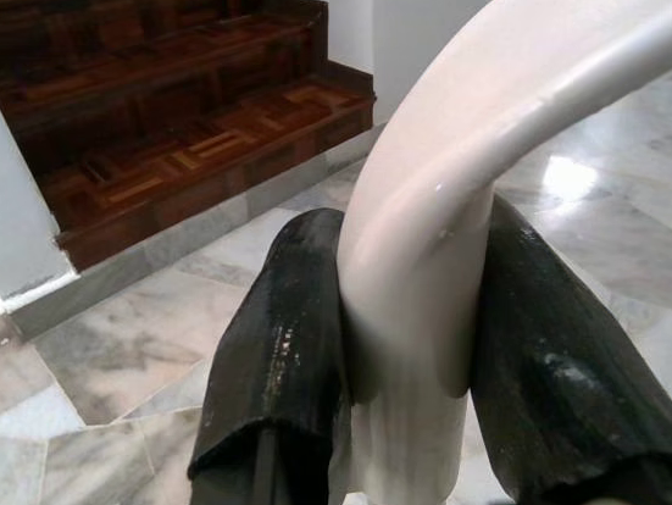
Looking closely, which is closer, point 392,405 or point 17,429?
point 392,405

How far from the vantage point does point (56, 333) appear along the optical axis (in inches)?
39.14

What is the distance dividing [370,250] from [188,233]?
1.14 m

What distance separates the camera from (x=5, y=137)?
0.81 m

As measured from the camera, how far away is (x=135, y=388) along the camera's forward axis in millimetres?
890

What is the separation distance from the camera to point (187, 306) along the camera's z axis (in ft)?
3.40

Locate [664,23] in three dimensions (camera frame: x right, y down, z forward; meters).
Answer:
(0.046, -0.032, 0.067)

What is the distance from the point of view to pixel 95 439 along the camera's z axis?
824 millimetres

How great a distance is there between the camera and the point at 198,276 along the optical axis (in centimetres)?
110.8

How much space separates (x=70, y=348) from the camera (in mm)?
966

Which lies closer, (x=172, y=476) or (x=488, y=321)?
(x=488, y=321)

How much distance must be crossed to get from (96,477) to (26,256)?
421 millimetres

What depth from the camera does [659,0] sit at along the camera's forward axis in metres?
0.07

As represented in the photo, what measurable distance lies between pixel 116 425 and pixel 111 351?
163 mm

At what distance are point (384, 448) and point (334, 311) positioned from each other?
0.04m

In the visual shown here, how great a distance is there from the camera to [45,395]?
0.89 metres

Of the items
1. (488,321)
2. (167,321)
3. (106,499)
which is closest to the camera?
(488,321)

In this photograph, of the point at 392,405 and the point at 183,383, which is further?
the point at 183,383

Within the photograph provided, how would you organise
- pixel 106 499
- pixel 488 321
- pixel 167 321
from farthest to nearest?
pixel 167 321 → pixel 106 499 → pixel 488 321

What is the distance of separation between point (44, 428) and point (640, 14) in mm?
997

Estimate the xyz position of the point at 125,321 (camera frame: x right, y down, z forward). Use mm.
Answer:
(-430, 140, 1011)

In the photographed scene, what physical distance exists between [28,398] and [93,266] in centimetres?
26.5

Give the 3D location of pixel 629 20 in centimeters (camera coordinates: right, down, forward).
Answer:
(4.3, -3.4, 7.1)
